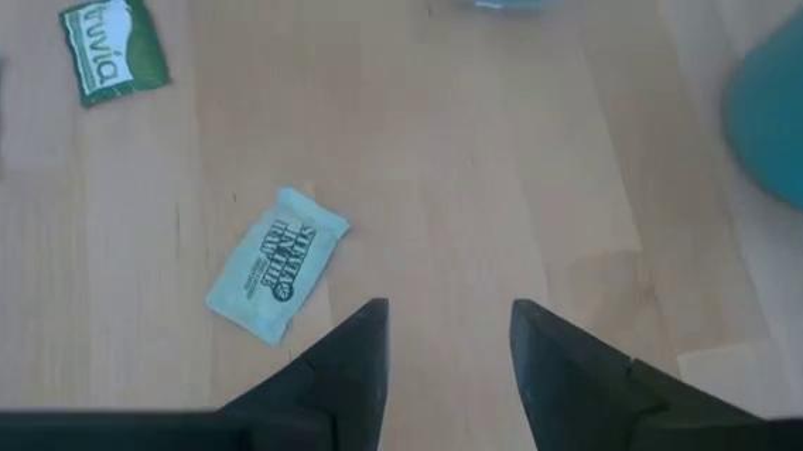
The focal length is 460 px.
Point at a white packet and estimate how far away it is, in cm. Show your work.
Location: (277, 265)
Edge pixels: (240, 324), (314, 201)
Apparent span = √((314 − 240)² + (324 − 201)²) = 144 px
Actual span ≈ 5.7 cm
Distance = focal length × actual span / apparent span = 460 × 5.7 / 144 = 18.2 cm
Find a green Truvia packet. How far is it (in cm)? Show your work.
Location: (113, 51)
Edge pixels: (72, 58), (158, 35)
Apparent span = √((158 − 72)² + (58 − 35)²) = 89 px
Actual span ≈ 3.8 cm
Distance = focal length × actual span / apparent span = 460 × 3.8 / 89 = 19.6 cm
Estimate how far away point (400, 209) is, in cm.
19.9
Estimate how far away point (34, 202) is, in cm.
18.6
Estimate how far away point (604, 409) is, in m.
0.065
